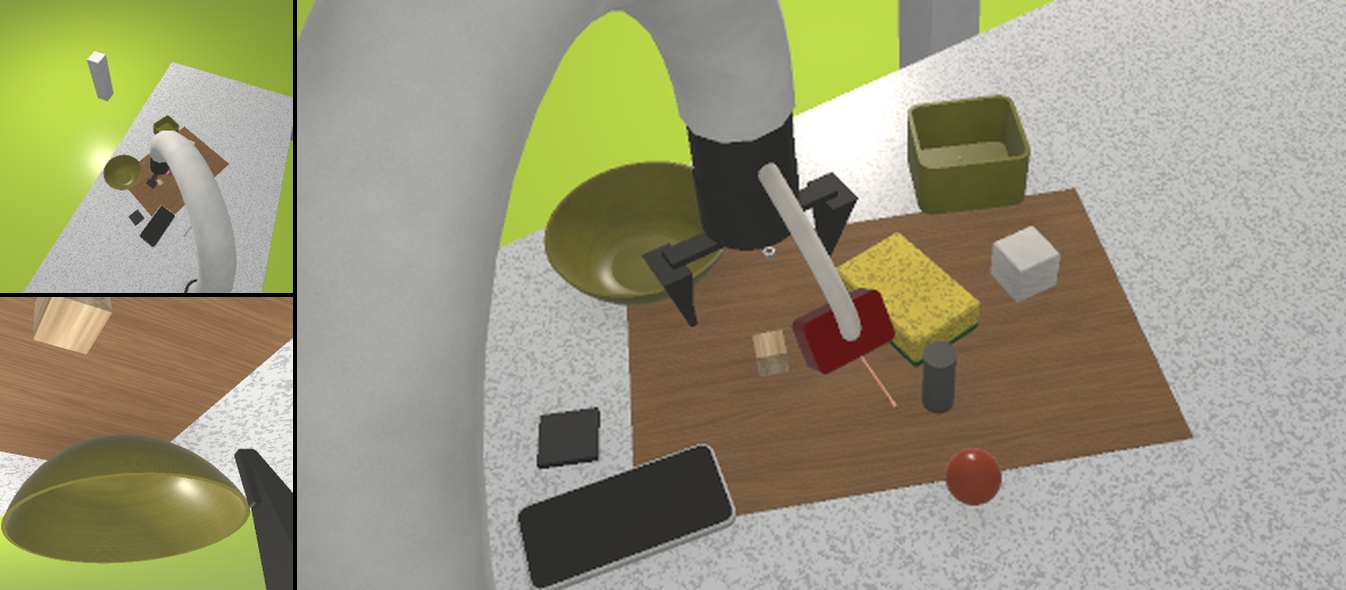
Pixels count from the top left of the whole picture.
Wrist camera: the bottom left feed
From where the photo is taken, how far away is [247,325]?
0.194 m

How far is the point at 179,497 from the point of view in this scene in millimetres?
317

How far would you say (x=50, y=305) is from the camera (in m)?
0.134

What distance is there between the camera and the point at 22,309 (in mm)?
160

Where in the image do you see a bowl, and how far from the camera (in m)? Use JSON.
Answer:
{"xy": [123, 502], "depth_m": 0.331}

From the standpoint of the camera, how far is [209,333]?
0.636 ft

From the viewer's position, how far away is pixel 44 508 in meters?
0.295

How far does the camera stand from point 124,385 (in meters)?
0.218

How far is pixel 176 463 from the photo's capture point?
0.700ft

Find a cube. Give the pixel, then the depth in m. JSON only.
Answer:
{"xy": [71, 307], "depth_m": 0.137}
